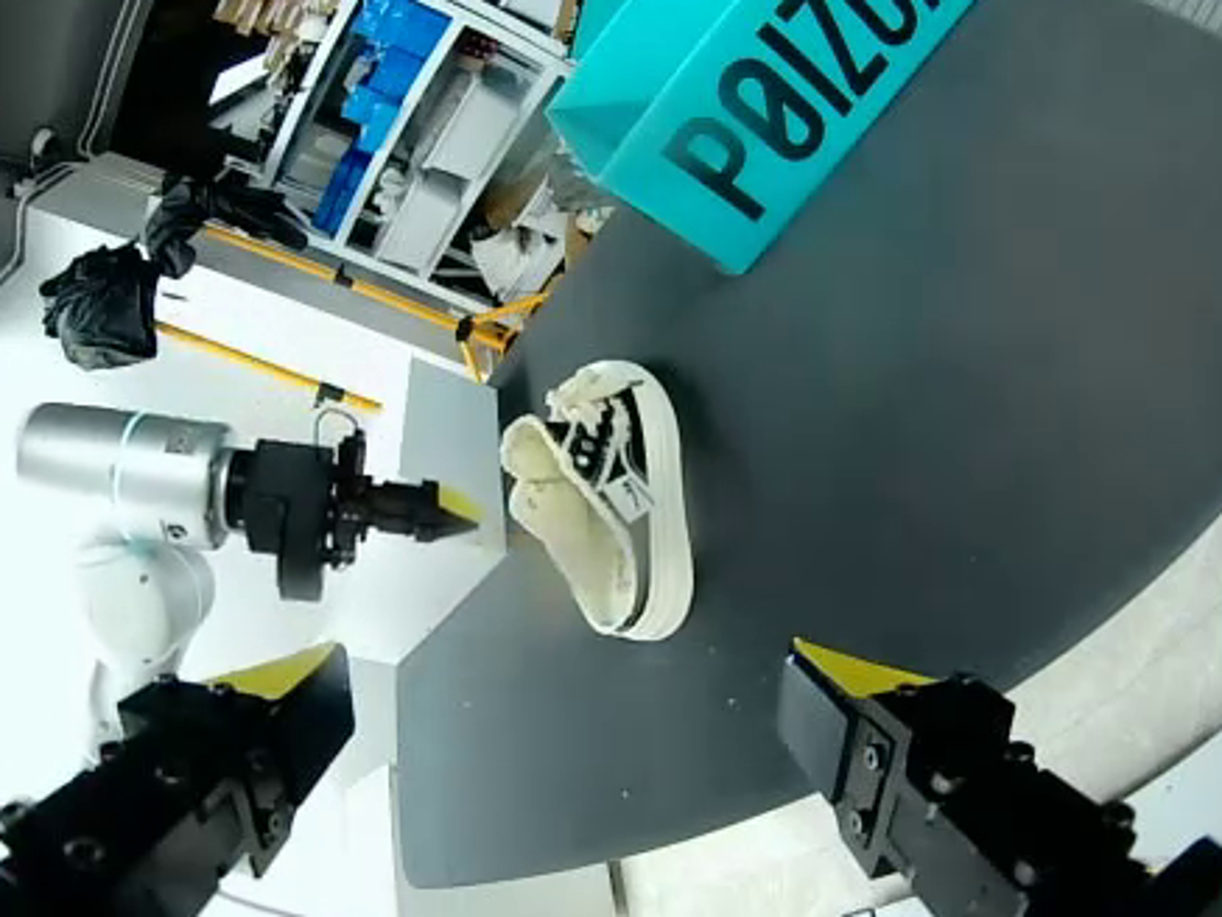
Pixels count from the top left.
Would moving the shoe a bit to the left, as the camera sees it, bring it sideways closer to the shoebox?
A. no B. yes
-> A. no
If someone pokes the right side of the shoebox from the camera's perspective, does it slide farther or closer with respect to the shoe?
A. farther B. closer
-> B. closer
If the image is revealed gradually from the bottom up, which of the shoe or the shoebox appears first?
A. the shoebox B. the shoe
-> B. the shoe
